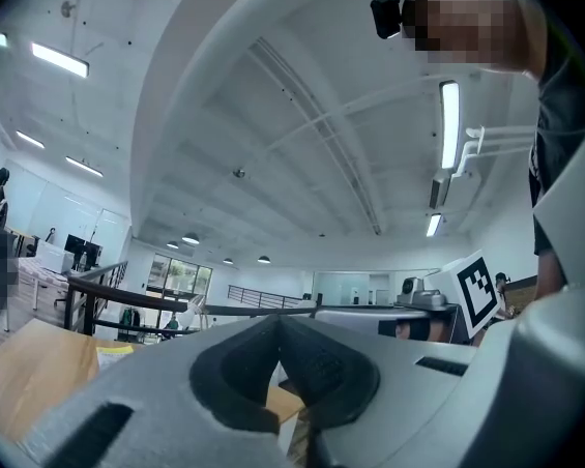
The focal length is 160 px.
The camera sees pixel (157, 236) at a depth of 5.59 m.
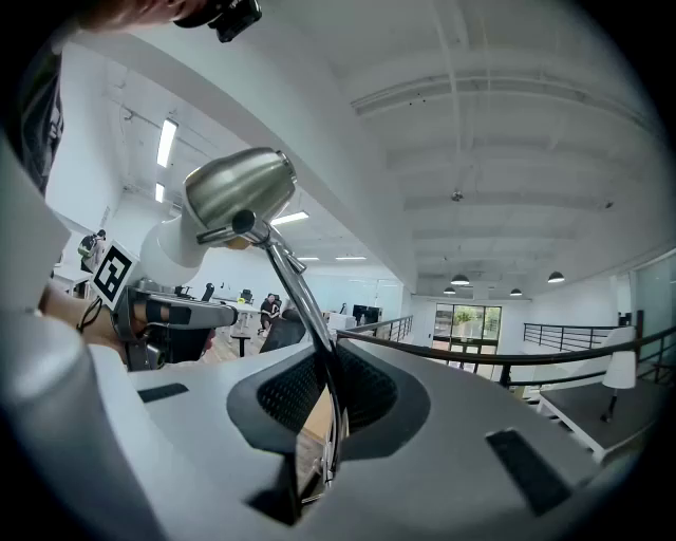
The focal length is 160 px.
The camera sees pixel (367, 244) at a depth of 2.33 m.
